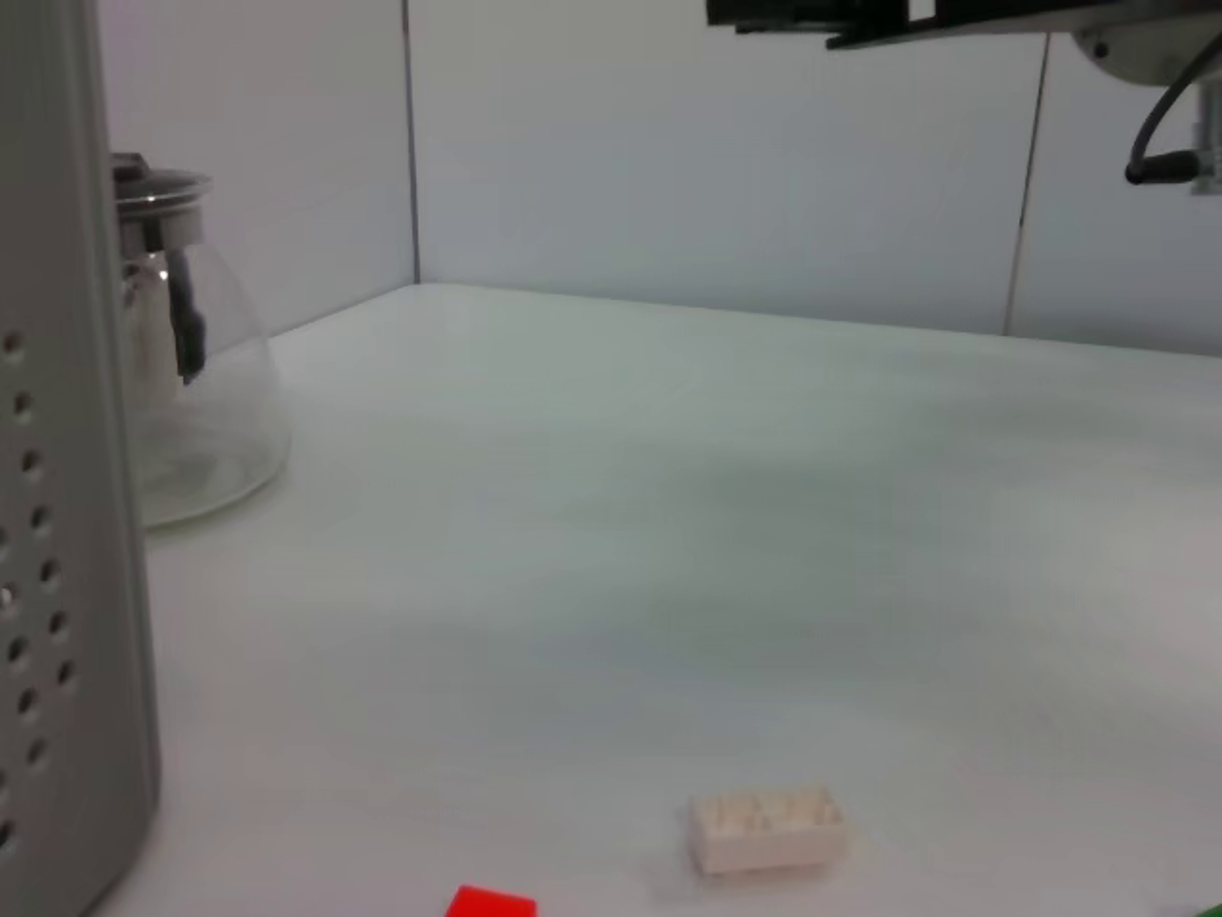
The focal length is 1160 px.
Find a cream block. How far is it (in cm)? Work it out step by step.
Location: (766, 835)
Edge pixels: (691, 837), (847, 824)
Apparent span = √((847 − 691)² + (837 − 824)²) = 157 px
Actual span ≈ 3.4 cm
Depth = focal length × actual span ÷ apparent span = 1160 × 3.4 ÷ 157 = 25.1 cm
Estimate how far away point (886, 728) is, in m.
0.310
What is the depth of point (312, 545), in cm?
40.7
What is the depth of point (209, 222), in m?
0.600
